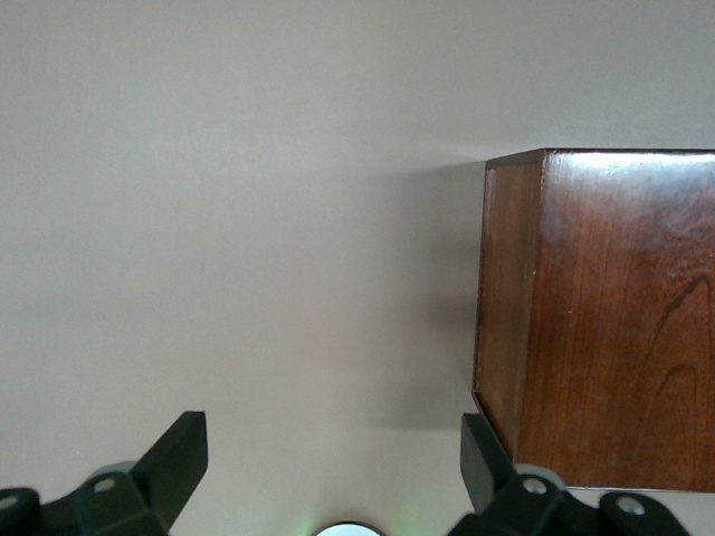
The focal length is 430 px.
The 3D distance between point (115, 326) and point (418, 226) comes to 481 mm.
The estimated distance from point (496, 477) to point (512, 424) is 387 mm.
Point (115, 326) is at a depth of 657 mm.
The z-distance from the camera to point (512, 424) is 465 mm.
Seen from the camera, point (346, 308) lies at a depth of 638 mm.
